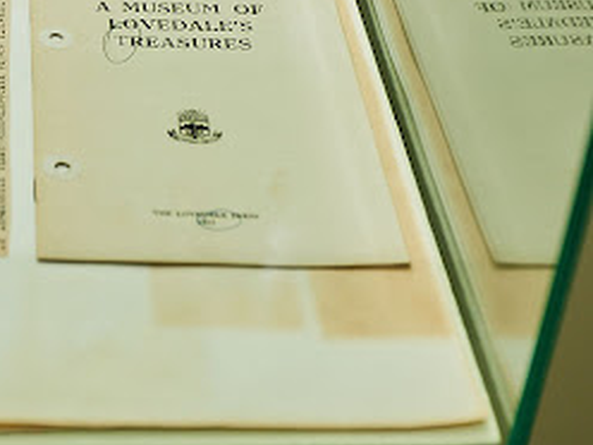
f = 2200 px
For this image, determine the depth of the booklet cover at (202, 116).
89.3 centimetres
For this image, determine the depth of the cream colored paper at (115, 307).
81.3 centimetres
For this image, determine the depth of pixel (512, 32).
85.9 centimetres
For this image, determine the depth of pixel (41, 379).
78.7 centimetres
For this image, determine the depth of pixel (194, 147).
88.0 centimetres
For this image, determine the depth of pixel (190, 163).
87.1 centimetres
